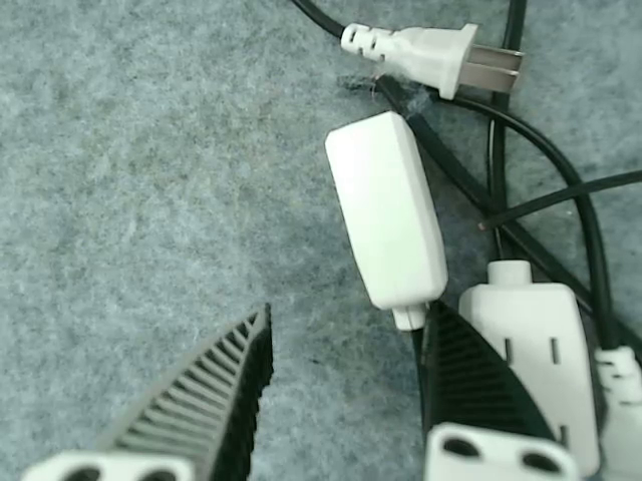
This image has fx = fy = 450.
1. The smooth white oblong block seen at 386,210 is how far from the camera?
11.6 centimetres.
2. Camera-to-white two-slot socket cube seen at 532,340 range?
12.1 centimetres.
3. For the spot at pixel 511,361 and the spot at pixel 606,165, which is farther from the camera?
The spot at pixel 606,165.
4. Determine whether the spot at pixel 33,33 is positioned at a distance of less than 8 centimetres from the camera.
No.
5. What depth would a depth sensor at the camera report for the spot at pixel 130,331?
14.7 centimetres.
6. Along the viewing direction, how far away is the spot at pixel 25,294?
15.0 centimetres.
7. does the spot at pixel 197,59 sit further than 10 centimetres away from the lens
Yes.
